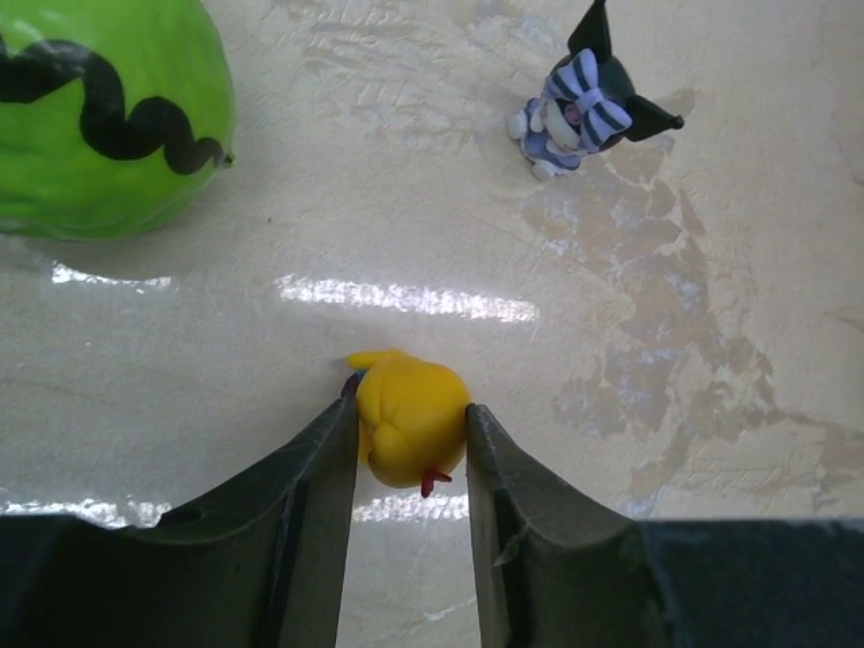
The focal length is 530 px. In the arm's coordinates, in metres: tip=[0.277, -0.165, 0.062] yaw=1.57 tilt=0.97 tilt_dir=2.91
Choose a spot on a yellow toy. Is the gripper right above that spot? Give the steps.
Yellow toy: pixel (412, 401)
Where the gripper would land: (411, 415)
Gap right in the image ≈ -0.002 m
Gap up in the image ≈ 0.005 m
Image right, in the arm's axes = (cos(yaw), sin(yaw)) = (cos(1.57), sin(1.57)) = (0.001, 1.000)
Image up, in the arm's axes = (-sin(yaw), cos(yaw)) = (-1.000, 0.001)
Move = gap right × image right + gap up × image up = -0.002 × (0.001, 1.000) + 0.005 × (-1.000, 0.001) = (-0.005, -0.002) m
New position = tip + move = (0.277, -0.165) + (-0.005, -0.002) = (0.272, -0.167) m
Length of the move = √((-0.005)² + (-0.002)²) = 0.005 m
Lined up (within 0.02 m)? 0.005 < 0.02, so yes
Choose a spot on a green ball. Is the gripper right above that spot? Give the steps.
Green ball: pixel (118, 95)
Where the gripper would land: (411, 415)
Gap right in the image ≈ -0.071 m
Gap up in the image ≈ 0.070 m
Image right, in the arm's axes = (cos(yaw), sin(yaw)) = (cos(1.57), sin(1.57)) = (0.001, 1.000)
Image up, in the arm's axes = (-sin(yaw), cos(yaw)) = (-1.000, 0.001)
Move = gap right × image right + gap up × image up = -0.071 × (0.001, 1.000) + 0.070 × (-1.000, 0.001) = (-0.070, -0.071) m
New position = tip + move = (0.277, -0.165) + (-0.070, -0.071) = (0.207, -0.236) m
Length of the move = √((-0.070)² + (-0.071)²) = 0.100 m
Lined up (within 0.02 m)? 0.100 ≥ 0.02, so no
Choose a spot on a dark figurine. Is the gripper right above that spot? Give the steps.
Dark figurine: pixel (589, 107)
Where the gripper would land: (411, 415)
Gap right in the image ≈ 0.062 m
Gap up in the image ≈ 0.102 m
Image right, in the arm's axes = (cos(yaw), sin(yaw)) = (cos(1.57), sin(1.57)) = (0.001, 1.000)
Image up, in the arm's axes = (-sin(yaw), cos(yaw)) = (-1.000, 0.001)
Move = gap right × image right + gap up × image up = 0.062 × (0.001, 1.000) + 0.102 × (-1.000, 0.001) = (-0.102, 0.062) m
New position = tip + move = (0.277, -0.165) + (-0.102, 0.062) = (0.175, -0.103) m
Length of the move = √((-0.102)² + 0.062²) = 0.119 m
Lined up (within 0.02 m)? 0.119 ≥ 0.02, so no
